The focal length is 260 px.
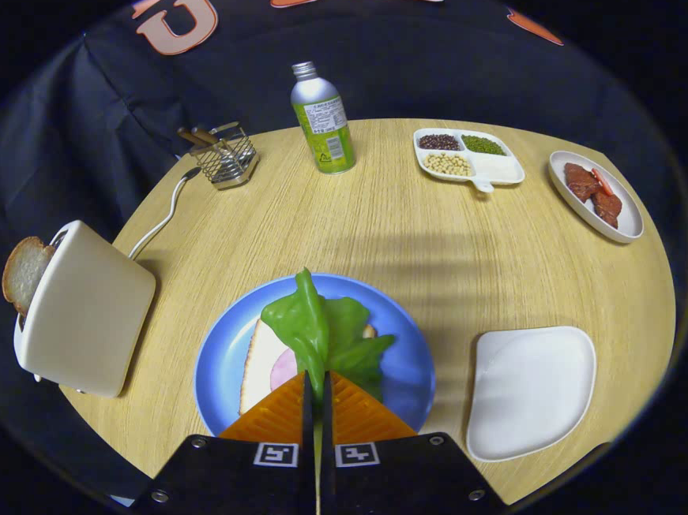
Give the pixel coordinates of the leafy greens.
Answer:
(324, 328)

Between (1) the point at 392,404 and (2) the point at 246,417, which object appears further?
(1) the point at 392,404

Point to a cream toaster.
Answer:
[83,312]

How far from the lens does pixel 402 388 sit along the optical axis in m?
0.172

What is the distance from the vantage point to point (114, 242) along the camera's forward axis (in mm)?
433

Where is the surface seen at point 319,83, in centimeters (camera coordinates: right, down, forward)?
(-2.3, -24.7, 25.0)

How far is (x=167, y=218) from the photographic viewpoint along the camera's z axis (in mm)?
408

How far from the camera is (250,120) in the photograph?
65.3 centimetres

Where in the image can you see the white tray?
(531,391)

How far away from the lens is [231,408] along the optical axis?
17.9 centimetres

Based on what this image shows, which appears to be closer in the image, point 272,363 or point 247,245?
point 272,363

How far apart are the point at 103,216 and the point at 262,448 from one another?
1046 millimetres

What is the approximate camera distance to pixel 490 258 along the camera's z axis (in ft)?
0.800

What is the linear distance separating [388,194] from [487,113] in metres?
0.411

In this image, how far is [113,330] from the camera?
0.208 metres

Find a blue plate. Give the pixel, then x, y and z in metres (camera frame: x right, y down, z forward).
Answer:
(217, 356), at (-0.120, 0.108, 0.210)

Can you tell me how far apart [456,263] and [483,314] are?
0.066m

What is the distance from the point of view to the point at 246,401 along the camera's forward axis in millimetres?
173

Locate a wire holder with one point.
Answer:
[229, 154]

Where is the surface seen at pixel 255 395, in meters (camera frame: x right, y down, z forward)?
(-0.071, 0.130, 0.175)

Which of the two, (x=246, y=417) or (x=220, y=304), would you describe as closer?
(x=246, y=417)

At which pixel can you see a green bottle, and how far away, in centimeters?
[324, 123], 29.1 centimeters

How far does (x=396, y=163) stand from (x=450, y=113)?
0.298m
